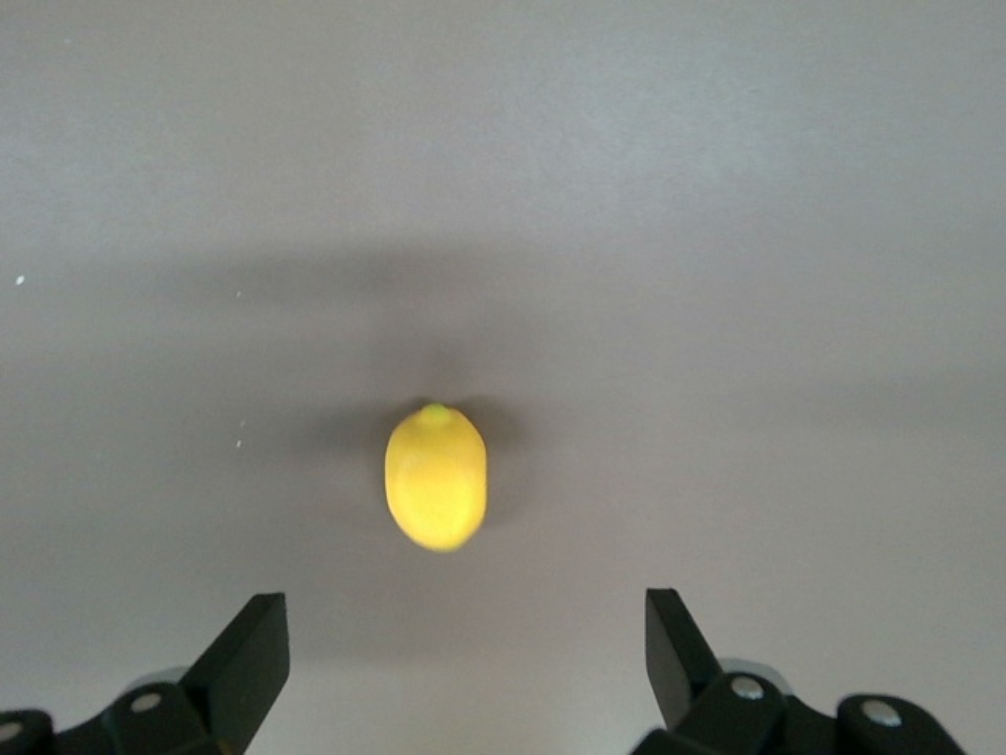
More than 77mm wide: is that true of the lemon? Format: JSON
Answer: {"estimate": false}
